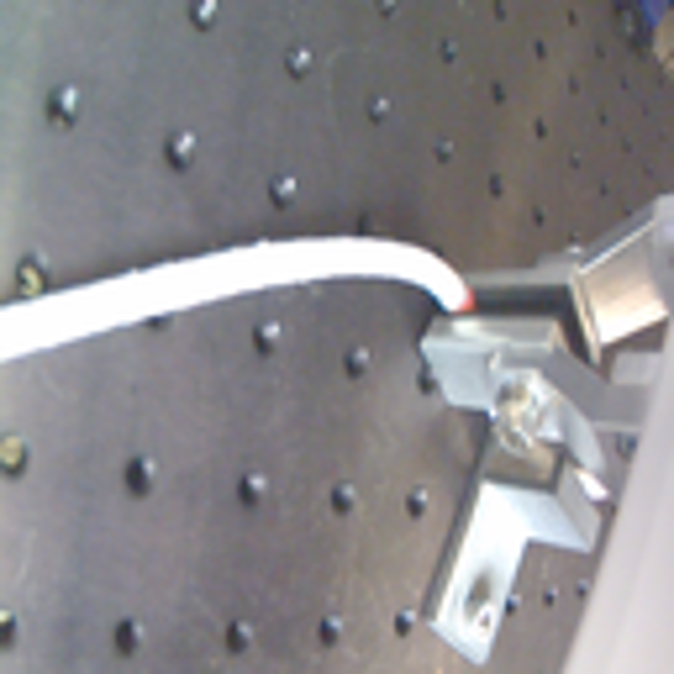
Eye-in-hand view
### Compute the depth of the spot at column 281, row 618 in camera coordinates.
The camera is 4.6 inches from the spot at column 281, row 618.

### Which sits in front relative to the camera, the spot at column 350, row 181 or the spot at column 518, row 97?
The spot at column 350, row 181 is in front.

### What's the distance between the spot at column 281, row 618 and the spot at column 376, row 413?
Straight line: 1.7 inches.

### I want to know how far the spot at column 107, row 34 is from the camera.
Roughly 3.9 inches.

